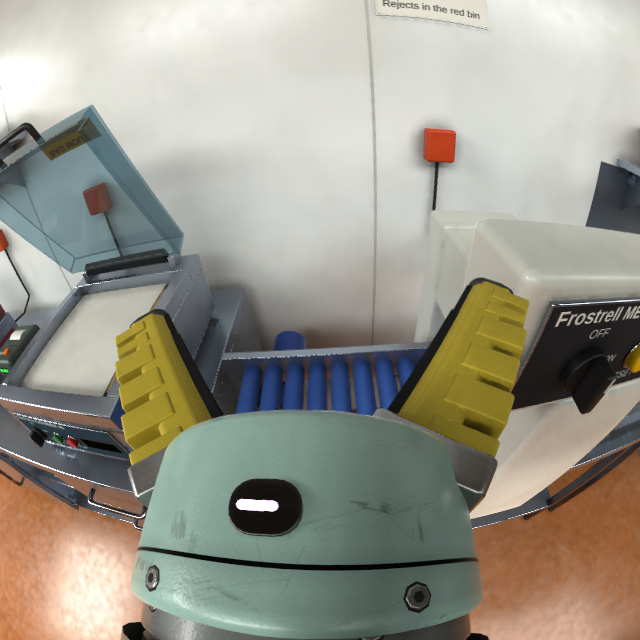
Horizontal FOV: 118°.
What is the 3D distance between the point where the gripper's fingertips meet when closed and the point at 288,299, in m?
0.928

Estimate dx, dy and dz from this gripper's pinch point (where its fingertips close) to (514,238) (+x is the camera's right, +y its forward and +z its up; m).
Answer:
(0.120, 0.040, 0.051)

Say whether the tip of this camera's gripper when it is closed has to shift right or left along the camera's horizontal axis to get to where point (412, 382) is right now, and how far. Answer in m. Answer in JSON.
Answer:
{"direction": "right", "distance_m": 0.024}

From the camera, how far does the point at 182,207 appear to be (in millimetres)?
813

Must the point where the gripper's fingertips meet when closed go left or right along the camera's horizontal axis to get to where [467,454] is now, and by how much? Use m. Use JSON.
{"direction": "right", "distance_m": 0.029}

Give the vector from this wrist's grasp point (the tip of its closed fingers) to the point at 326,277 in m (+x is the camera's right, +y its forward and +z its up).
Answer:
(0.022, 0.862, 0.137)

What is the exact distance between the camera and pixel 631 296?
13.4cm

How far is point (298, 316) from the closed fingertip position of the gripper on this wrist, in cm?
97.1

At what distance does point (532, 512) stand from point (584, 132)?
1.387 meters

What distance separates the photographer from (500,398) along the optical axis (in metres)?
0.060

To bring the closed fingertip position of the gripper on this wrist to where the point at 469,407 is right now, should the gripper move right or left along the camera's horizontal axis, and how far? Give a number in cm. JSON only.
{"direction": "right", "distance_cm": 3.4}

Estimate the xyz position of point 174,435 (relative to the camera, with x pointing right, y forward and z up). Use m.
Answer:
(-0.034, 0.063, -0.027)

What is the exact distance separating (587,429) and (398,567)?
1.335 feet

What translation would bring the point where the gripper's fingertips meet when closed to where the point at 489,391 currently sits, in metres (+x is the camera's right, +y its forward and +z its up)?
(0.040, -0.056, -0.015)

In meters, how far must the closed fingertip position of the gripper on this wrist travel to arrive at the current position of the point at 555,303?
0.133

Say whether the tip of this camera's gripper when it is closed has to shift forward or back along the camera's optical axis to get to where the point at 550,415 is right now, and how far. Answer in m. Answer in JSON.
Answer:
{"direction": "forward", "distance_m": 0.112}

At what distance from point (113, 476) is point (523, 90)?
1384mm

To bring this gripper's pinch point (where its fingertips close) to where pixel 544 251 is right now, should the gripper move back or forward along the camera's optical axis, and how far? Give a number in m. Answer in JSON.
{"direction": "forward", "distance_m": 0.027}

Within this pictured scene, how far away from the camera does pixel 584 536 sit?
82.3 cm

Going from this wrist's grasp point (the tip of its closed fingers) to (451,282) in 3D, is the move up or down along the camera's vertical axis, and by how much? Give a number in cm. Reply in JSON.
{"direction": "up", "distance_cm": 6.5}
